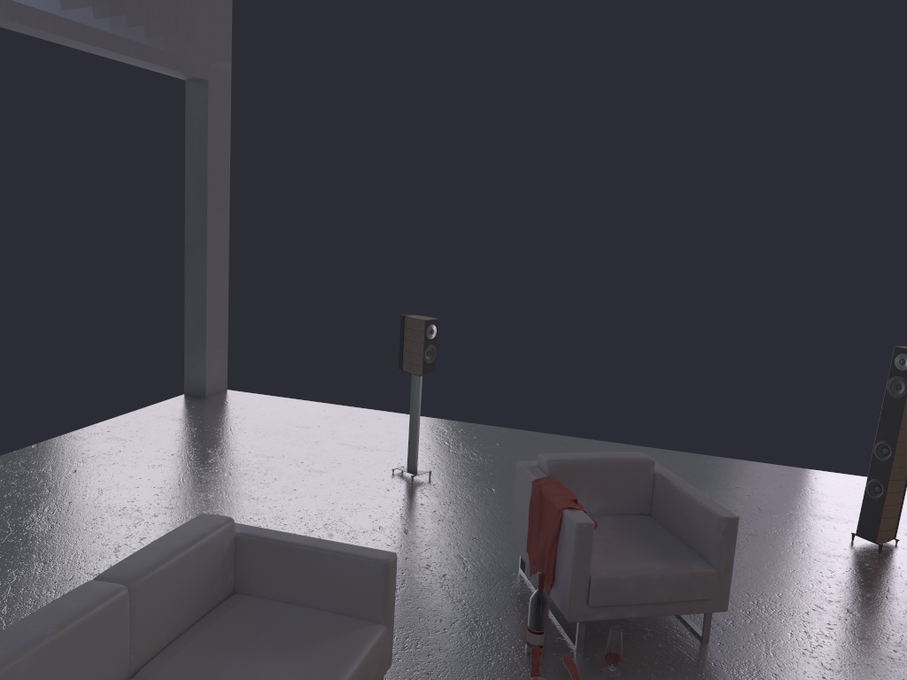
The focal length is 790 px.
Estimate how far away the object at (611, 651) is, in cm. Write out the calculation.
Endpoints: (615, 626), (611, 677)
Physical size ≈ 25.9 cm
Size in pixels = √((615 - 611)² + (677 - 626)²) = 51 px
Depth = focal length × physical size / size in pixels = 790 × 25.9 / 51 = 401.2 cm
